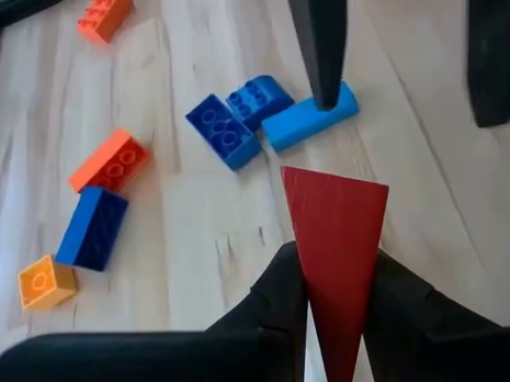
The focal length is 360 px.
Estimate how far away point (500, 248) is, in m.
0.223
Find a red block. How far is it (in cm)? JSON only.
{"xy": [335, 203], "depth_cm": 8.3}
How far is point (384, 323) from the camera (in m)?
0.074
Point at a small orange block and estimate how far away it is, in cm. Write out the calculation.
Position in the image: (109, 168)
Endpoints: (93, 154), (124, 183)
Size in the image = √((124 - 93)² + (183 - 154)²) = 42 px
Actual size ≈ 3.5 cm
Depth = focal length · actual size / size in the image = 360 · 3.5 / 42 = 30.0 cm
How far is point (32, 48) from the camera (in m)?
0.441
